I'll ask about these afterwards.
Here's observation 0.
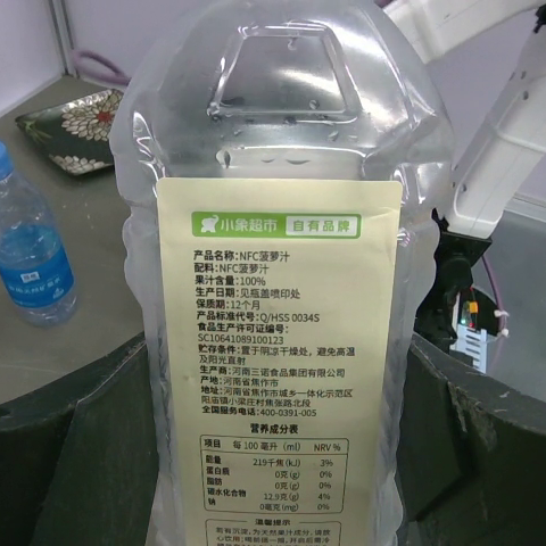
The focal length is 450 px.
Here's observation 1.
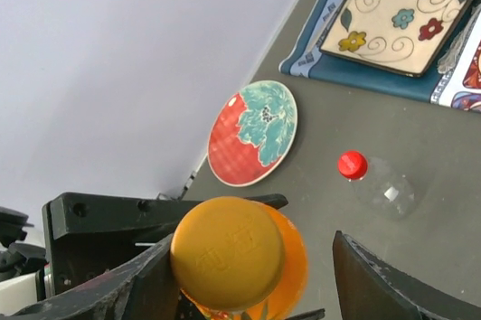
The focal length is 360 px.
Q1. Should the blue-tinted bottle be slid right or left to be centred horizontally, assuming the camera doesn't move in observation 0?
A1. Right

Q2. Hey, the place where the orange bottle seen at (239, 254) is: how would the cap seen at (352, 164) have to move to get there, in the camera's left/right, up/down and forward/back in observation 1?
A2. 99mm left, 50mm down and 259mm back

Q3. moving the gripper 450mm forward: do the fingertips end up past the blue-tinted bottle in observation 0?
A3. Yep

